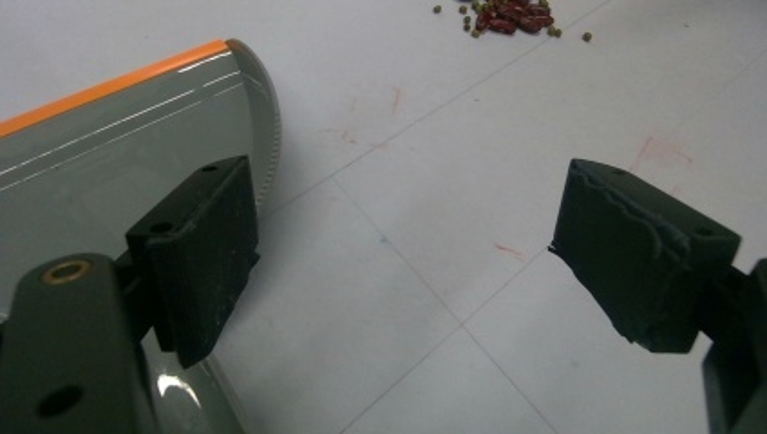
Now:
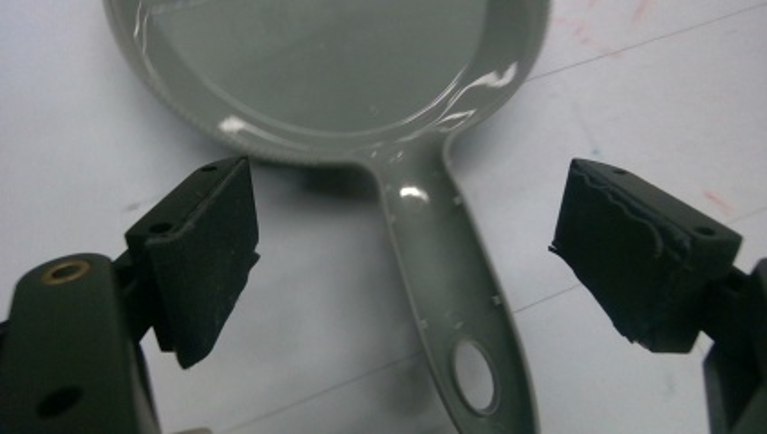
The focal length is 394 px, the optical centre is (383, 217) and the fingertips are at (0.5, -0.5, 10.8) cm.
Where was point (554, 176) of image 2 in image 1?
[349, 276]
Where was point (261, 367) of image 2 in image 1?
out of view
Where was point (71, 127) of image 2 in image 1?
out of view
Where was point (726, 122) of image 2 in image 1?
[495, 175]
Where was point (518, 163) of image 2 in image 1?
[310, 276]
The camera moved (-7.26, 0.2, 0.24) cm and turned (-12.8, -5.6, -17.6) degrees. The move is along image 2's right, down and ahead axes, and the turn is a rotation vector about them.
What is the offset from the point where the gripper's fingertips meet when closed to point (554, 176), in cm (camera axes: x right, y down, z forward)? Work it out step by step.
Same point in image 1: (349, 276)
Lens distortion: small
Corrected for the turn = (349, 276) rotated by (12.8, 5.6, 17.6) degrees = (385, 182)
Parallax in x = 385 − 554 = -169 px
Pixels from centre = 385 − 383 = 2 px
Depth = (focal length × move right − pixels from centre × move ahead) / parallax = (394 × (-7.26) − 2 × 0.24) / (-169) = (-2860.44 − 0.48) / (-169) = -2860.92 / (-169) = 16.9 cm
Right of the camera = (x − centre x) × depth / focal length = (554 − 383) × 16.9 / 394 = 7.3 cm
Down from the camera = (y − centre y) × depth / focal length = (176 − 217) × 16.9 / 394 = -1.8 cm
Offset = (right, down, depth) − fingertips = (7.3, -1.8, 16.9) − (0.5, -0.5, 10.8) = (6.8, -1.3, 6.1) cm
Between the fingers? no
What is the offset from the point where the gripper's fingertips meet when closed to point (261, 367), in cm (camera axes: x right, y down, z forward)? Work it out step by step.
Same point in image 1: out of view, so can't triangulate
Depth by eye ≈ 14.1 cm
Right of the camera = (x − centre x) × depth / focal length = (261 − 383) × 14.1 / 394 = -4.4 cm
Down from the camera = (y − centre y) × depth / focal length = (367 − 217) × 14.1 / 394 = 5.4 cm
Offset = (right, down, depth) − fingertips = (-4.4, 5.4, 14.1) − (0.5, -0.5, 10.8) = (-4.9, 5.9, 3.3) cm
Between the fingers? no
